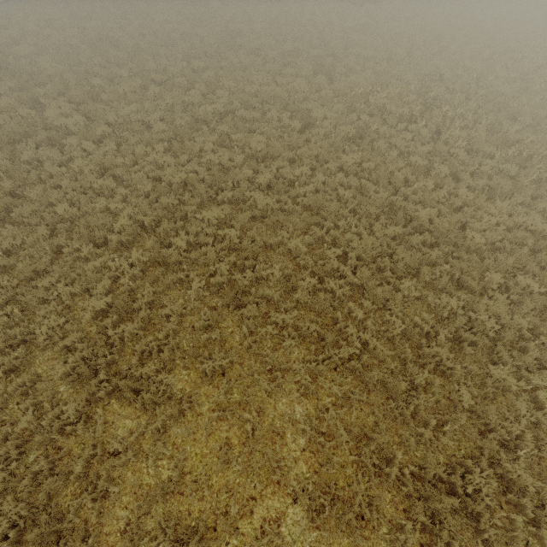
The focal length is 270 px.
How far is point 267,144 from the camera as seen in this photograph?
11242 millimetres

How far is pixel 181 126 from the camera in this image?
461 inches

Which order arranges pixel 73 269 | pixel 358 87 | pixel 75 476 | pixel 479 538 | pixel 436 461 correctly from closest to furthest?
pixel 479 538, pixel 75 476, pixel 436 461, pixel 73 269, pixel 358 87

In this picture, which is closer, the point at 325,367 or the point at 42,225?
the point at 325,367

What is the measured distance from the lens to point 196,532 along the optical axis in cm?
444

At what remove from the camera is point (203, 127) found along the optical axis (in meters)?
11.5

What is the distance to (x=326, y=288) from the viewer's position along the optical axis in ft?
23.9

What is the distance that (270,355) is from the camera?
6.04 m

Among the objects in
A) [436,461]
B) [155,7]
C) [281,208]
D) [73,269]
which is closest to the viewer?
[436,461]

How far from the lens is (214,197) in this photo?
30.9 feet

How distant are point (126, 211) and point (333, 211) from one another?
633 cm

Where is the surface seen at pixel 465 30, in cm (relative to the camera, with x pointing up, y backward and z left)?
(1932, -2173, -1525)

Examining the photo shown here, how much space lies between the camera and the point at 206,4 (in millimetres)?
26234

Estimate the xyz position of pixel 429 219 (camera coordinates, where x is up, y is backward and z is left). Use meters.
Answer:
(1.78, -8.98, -5.12)

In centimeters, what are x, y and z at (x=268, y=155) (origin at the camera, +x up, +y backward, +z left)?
(444, -1026, 18)

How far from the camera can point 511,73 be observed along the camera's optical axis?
53.1 feet

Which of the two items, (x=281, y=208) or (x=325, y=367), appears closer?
(x=325, y=367)

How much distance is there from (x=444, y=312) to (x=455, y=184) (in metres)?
6.19

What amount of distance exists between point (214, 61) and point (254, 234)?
44.5 feet

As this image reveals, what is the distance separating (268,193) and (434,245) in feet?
18.7

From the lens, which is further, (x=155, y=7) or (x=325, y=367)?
(x=155, y=7)

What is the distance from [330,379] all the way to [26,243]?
923 cm

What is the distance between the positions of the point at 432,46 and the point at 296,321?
23.0 meters
